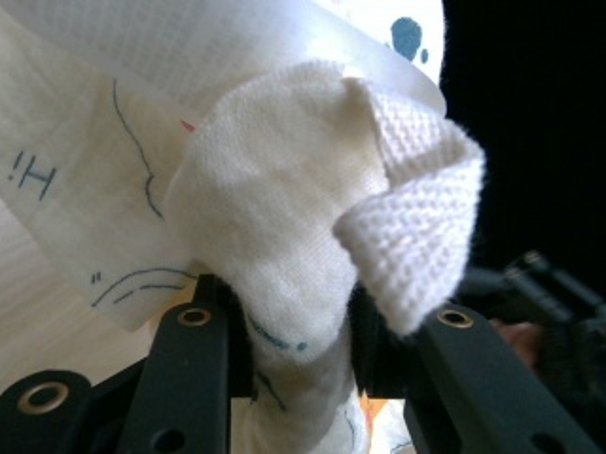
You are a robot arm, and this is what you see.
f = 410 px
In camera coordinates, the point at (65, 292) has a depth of 17.1 centimetres.
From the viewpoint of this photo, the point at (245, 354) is 7.9 centimetres away.
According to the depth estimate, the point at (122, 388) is 6.3 centimetres from the camera.
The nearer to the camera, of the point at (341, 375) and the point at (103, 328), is the point at (341, 375).
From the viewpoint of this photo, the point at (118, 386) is 6.2 centimetres away.
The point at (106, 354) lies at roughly 17.3 centimetres from the camera.
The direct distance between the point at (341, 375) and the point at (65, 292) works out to 14.3 centimetres.
